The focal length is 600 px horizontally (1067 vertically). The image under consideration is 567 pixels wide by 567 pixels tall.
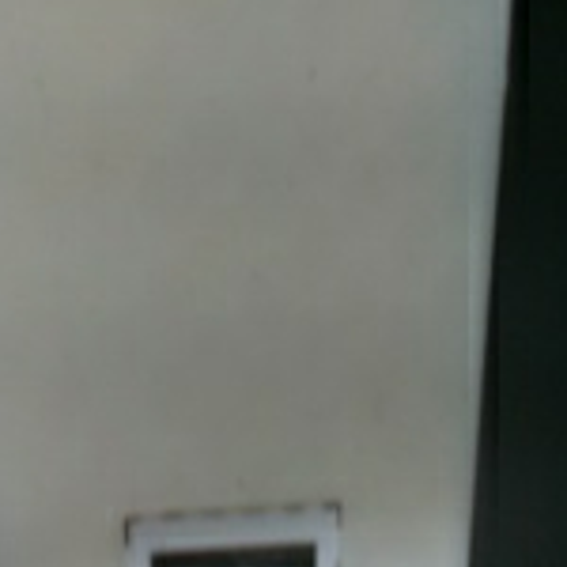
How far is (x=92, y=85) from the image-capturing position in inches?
2.07

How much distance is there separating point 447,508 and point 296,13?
39 millimetres

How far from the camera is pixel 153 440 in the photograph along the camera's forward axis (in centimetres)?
6.6

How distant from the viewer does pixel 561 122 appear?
0.750ft

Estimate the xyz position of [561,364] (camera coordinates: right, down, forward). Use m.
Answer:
(0.106, 0.018, 0.238)

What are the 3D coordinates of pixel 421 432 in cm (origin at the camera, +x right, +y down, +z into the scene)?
(1.6, 1.0, 7.1)

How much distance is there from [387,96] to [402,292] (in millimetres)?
13

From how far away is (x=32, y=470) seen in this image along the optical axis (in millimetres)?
64

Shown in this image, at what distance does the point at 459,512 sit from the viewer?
0.242ft

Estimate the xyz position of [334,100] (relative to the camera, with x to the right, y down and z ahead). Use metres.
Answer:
(0.005, -0.011, 0.063)

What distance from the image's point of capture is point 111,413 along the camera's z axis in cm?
6.5

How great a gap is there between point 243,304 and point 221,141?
0.044 feet

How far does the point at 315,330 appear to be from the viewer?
67 mm

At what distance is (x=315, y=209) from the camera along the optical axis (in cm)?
6.5

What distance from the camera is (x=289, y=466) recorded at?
6.9 cm

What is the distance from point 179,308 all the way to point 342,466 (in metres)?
0.022
